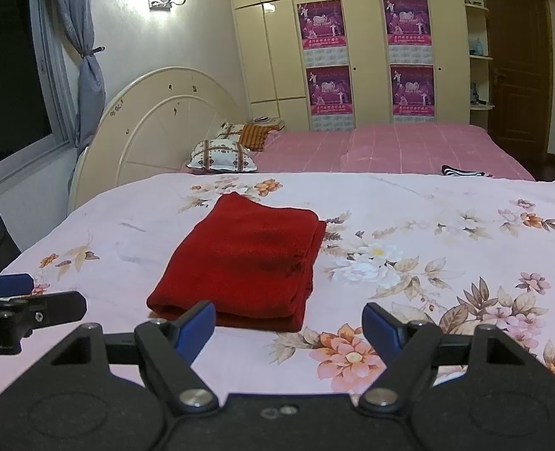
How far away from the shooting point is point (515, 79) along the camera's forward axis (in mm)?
2252

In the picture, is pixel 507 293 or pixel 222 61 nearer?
pixel 507 293

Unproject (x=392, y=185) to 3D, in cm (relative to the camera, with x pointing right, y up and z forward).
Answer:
(25.9, 9.1, 67.1)

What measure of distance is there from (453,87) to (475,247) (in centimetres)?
250.3

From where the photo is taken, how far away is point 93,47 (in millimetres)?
1191

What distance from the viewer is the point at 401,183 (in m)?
0.672

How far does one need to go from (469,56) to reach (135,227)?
2815 millimetres

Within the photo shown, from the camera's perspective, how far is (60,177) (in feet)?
3.773

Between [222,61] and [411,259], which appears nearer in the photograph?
[411,259]

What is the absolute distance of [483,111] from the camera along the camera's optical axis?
2.517 metres

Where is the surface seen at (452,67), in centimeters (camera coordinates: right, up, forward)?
(148.4, 138.3, 215.0)

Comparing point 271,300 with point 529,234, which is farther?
point 529,234

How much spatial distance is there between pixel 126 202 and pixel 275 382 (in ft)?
2.284

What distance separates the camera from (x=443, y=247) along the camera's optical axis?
0.456 meters

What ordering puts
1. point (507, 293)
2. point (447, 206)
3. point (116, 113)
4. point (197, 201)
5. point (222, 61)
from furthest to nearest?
point (222, 61) > point (116, 113) > point (197, 201) > point (447, 206) > point (507, 293)

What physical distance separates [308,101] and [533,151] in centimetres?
253.5

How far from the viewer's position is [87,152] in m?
1.208

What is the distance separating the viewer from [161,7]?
1.577 m

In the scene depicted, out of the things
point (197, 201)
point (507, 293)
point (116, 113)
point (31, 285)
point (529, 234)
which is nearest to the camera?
point (31, 285)

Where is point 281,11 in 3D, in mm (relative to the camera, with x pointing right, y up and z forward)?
(12, 1899, 2314)

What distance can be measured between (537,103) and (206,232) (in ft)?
11.781

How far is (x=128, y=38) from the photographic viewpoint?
1405mm

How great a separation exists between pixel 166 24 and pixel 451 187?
77.55 inches
